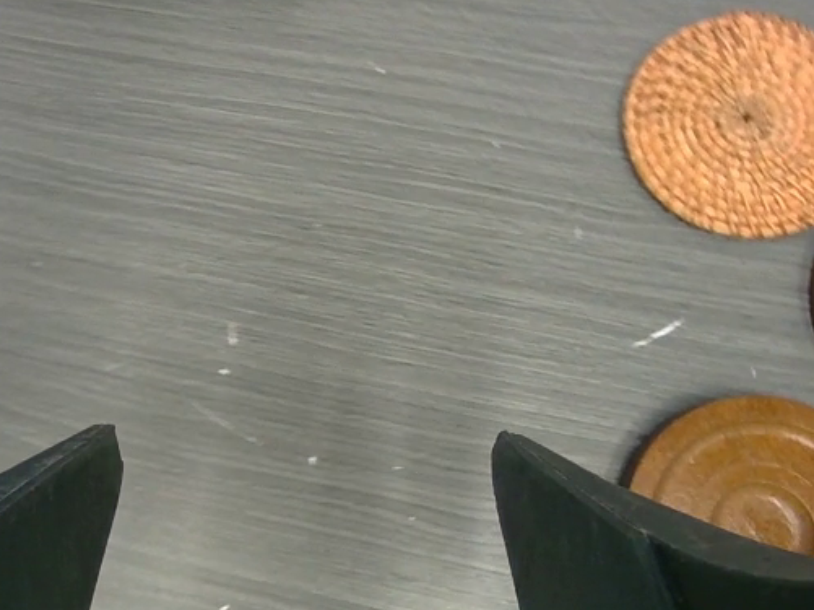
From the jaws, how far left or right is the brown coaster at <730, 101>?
Right: 18.8 centimeters.
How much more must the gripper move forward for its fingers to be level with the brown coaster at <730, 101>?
Roughly 19.2 centimeters.
